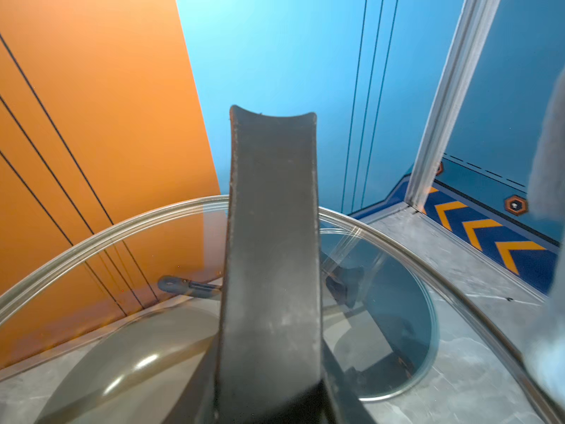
Input: In the actual world, point <147, 376> is how far from point <220, 387>? Use metres. Number only.
Output: 0.435
Input: In the actual world, point <70, 137> is how far from point <148, 148>? Use metres. Number only.
Output: 0.102
Input: In the actual world, point <446, 403> is how far from point <537, 47>? Use metres. Number only.
Output: 0.619
Input: Estimate depth: point <446, 403>. Use metres. Number only.
Output: 0.393
Input: What's the camera's distance to point <148, 148>? Use metres. Number only.
Output: 0.379
Input: Tell me the distance from the viewpoint to point <220, 387>. Use metres. Number only.
Output: 0.066
Input: Going by depth from the camera, is point <37, 363> the nearer one relative to point <70, 137>?
Output: No
